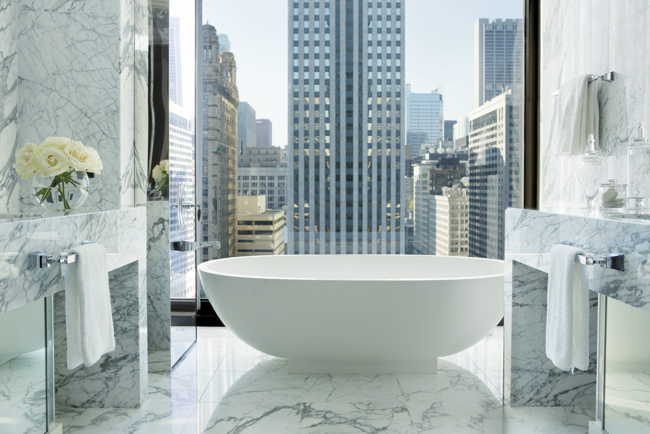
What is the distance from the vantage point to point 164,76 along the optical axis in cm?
279

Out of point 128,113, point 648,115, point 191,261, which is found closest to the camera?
point 648,115

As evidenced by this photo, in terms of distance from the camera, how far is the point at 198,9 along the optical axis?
11.9ft

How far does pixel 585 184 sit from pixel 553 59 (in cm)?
133

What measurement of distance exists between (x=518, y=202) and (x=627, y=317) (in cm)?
206

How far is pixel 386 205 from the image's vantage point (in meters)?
3.80

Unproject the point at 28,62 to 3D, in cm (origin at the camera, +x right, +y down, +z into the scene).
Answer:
(-152, -79, 231)

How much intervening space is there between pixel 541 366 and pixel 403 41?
2.63 meters

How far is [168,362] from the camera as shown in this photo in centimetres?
276

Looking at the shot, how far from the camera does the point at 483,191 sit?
3.69 m

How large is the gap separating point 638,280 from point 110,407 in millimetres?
2337

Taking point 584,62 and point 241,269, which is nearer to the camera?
point 584,62

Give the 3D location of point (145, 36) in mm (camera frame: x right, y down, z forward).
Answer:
(-1061, -1068, 2672)

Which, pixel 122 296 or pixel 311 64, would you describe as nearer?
pixel 122 296

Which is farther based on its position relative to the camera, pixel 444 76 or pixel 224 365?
pixel 444 76

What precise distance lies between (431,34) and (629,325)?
275 cm

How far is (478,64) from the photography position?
3637mm

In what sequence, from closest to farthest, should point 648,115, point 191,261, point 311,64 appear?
point 648,115 < point 191,261 < point 311,64

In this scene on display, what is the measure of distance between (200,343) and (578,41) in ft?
10.4

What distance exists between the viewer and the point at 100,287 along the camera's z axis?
5.77 feet

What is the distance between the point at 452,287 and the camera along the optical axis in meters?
2.36

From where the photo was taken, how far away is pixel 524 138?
3543mm

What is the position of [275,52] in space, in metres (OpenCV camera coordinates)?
(-0.41, -1.35, 3.70)
